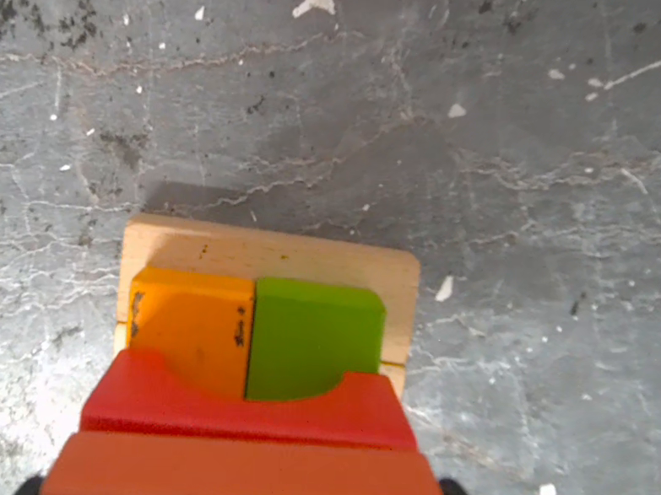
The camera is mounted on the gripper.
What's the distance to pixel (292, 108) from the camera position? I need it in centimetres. Maybe 15.0 centimetres.
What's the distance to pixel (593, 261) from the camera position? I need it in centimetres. Maybe 16.6 centimetres.
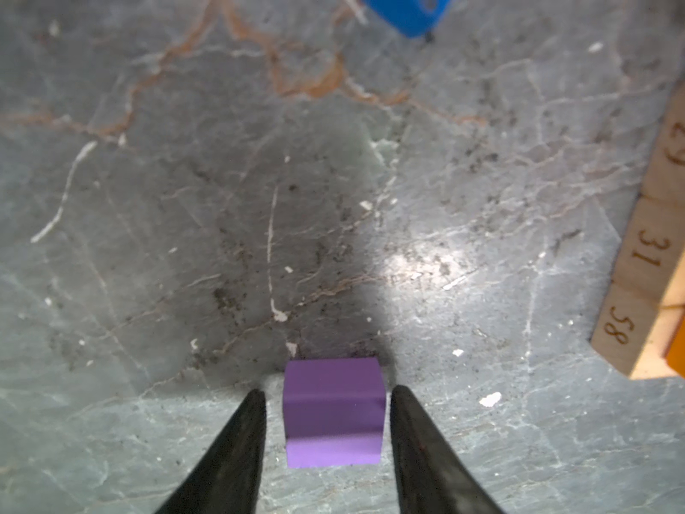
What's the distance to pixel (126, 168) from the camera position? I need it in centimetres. Maybe 6.5 centimetres.
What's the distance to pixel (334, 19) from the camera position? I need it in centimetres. Maybe 5.7 centimetres.
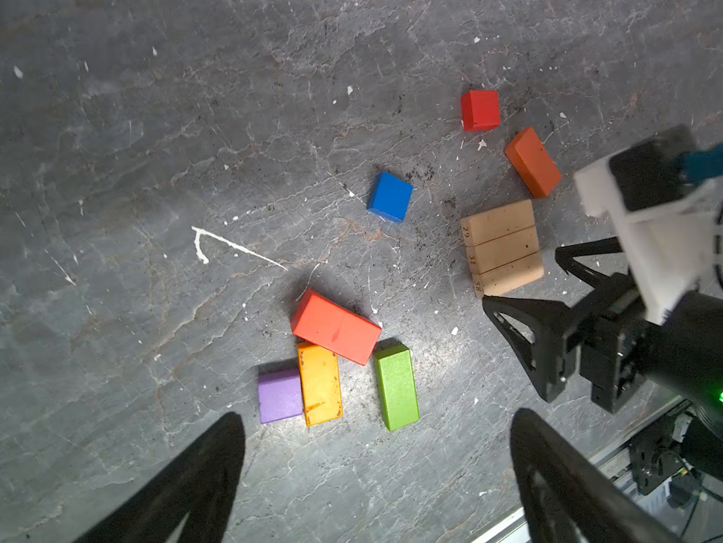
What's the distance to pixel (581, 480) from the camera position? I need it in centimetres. Maybe 6.0 centimetres.
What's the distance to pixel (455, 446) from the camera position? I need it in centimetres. Maybe 29.8 centimetres.
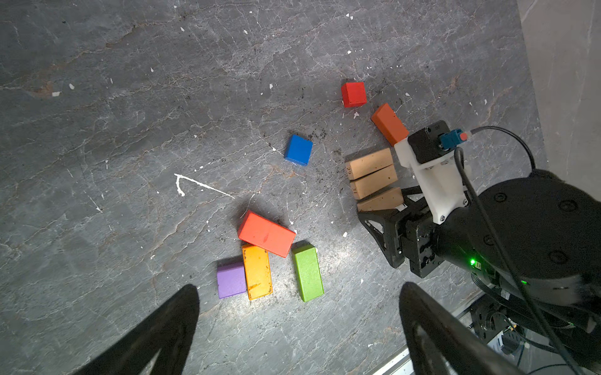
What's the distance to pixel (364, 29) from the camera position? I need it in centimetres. Maybe 33.1 centimetres.
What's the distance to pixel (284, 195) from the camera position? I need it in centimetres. Maybe 27.9 centimetres.
